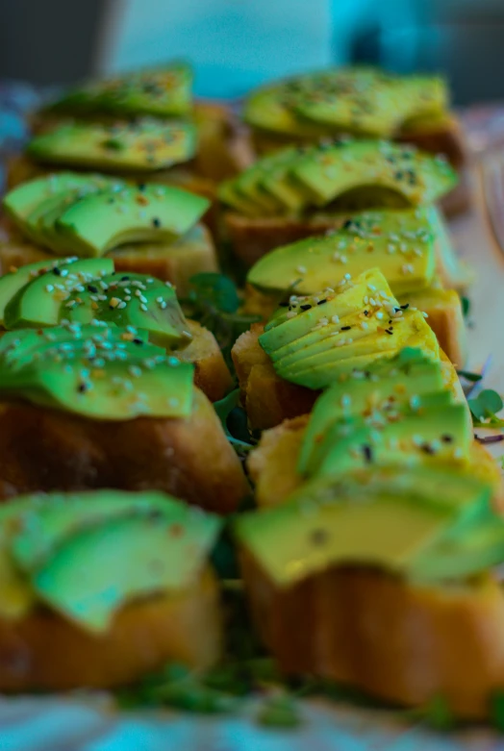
The sliced avocado @ x=363, y=520 lies at roughly 32.7 centimetres from the camera.
The spot at pixel x=169, y=449 is at a depth of 37.7 centimetres.
The distance from the sliced avocado @ x=363, y=520 to the baguette slice @ x=279, y=390 is 9.2 centimetres.
As the crow flies, the spot at pixel x=122, y=419 to the spot at pixel x=129, y=631 is 6.5 centimetres.
The estimated depth of the baguette slice @ x=279, y=390 from the camera is 41.2 centimetres.
